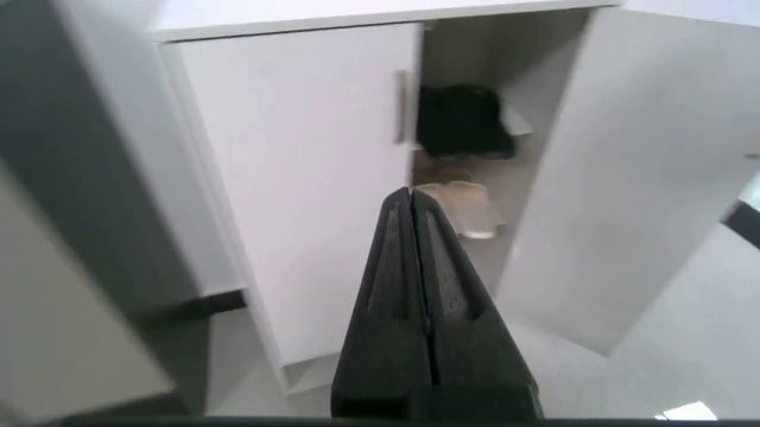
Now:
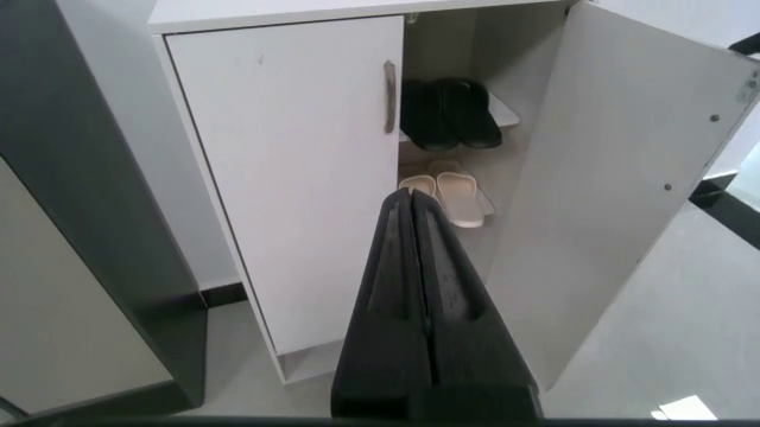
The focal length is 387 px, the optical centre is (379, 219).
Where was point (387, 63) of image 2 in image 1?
[398, 71]
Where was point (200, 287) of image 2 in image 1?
[203, 293]
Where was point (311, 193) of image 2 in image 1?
[319, 203]
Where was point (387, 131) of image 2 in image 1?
[398, 138]
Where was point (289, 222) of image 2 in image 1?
[295, 232]
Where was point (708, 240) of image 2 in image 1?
[719, 250]
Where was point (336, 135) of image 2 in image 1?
[346, 145]
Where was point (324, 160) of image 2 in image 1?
[333, 170]
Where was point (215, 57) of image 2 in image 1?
[223, 64]
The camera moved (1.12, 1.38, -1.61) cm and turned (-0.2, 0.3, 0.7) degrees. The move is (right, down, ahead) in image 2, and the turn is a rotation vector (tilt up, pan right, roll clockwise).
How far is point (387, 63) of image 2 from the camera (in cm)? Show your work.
Match in image 1: (398, 71)
Lens distortion: small
Without the rotation = (398, 71) rotated by (0.2, -0.3, -0.7) degrees = (394, 69)
Parallax in x = 394 - 387 = 7 px, too small to triangulate
Depth ≈ 46.4 cm
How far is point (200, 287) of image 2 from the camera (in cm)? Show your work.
Match in image 1: (203, 293)
Lens distortion: small
Without the rotation = (203, 293) rotated by (0.2, -0.3, -0.7) degrees = (202, 294)
Parallax in y = 294 - 287 = 7 px, too small to triangulate
Depth ≈ 99.4 cm
